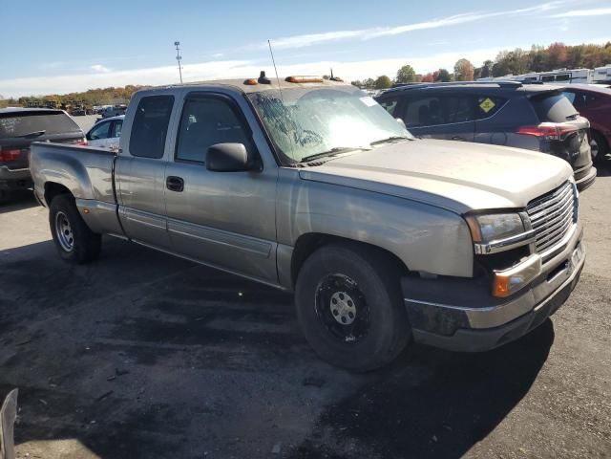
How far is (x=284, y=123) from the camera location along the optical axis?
3.84 meters

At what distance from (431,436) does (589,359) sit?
4.57 feet

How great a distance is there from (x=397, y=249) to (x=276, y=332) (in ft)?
5.13

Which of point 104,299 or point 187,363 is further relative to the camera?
point 104,299

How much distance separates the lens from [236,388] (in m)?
3.37

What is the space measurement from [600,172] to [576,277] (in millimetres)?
7602

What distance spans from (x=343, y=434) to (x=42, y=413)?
6.26 feet

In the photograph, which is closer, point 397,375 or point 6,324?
point 397,375

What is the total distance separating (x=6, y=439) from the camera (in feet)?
6.54

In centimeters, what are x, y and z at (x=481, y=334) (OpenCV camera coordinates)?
(96, 57, 282)

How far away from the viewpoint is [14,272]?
6.03 metres

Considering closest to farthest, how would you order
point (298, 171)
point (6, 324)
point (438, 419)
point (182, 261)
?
point (438, 419), point (298, 171), point (6, 324), point (182, 261)

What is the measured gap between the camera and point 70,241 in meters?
6.14

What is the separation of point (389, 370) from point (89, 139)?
33.9 ft

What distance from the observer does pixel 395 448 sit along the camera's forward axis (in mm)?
2717

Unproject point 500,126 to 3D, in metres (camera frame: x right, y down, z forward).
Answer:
(2.55, -1.34, 6.73)

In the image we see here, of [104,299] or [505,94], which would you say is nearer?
[104,299]

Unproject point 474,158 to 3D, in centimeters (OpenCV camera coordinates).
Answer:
(120, -51, 366)

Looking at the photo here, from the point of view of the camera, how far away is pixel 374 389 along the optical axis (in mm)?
3258

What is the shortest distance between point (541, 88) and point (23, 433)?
6825 mm

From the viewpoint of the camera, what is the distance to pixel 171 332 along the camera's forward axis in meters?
4.23

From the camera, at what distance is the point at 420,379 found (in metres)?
3.35

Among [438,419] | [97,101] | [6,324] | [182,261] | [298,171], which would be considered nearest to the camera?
[438,419]
